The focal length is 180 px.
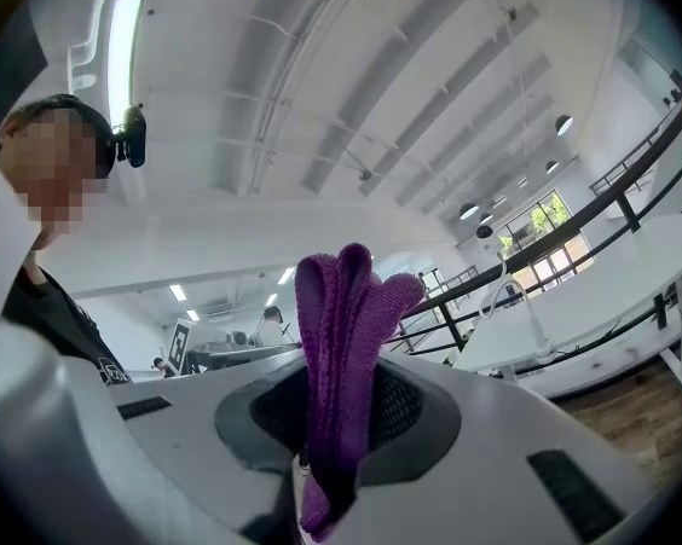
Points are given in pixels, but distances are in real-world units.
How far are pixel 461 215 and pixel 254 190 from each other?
177.99 inches

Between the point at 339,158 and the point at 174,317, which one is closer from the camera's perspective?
the point at 339,158

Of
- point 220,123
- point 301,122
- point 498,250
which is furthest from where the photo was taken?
point 301,122

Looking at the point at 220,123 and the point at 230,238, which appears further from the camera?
the point at 230,238

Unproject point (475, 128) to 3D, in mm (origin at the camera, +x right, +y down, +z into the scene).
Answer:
(3314, -3463, 3066)

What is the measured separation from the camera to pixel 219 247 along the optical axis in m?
2.260

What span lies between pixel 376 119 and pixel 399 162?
1.420m

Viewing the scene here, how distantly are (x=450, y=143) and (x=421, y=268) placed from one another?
14.531ft

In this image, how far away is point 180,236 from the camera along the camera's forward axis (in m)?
1.978

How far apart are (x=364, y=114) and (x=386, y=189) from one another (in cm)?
249.0

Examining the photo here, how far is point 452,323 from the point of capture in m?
1.306

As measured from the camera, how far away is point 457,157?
3.745 metres

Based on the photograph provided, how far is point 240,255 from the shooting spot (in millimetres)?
2403

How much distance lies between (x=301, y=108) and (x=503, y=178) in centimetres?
749.7

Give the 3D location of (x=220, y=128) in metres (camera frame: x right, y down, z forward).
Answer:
(-1.442, -1.690, 1.559)

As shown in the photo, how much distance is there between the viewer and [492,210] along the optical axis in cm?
563.7

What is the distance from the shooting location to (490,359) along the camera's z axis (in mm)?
588

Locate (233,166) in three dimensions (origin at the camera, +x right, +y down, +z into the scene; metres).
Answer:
(-1.525, -1.491, 2.122)

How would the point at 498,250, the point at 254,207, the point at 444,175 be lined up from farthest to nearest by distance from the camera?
the point at 444,175 → the point at 254,207 → the point at 498,250

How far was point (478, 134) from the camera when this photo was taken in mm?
3101

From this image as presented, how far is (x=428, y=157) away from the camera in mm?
3881

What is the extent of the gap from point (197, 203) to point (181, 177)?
484mm

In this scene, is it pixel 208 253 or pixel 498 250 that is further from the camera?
pixel 208 253
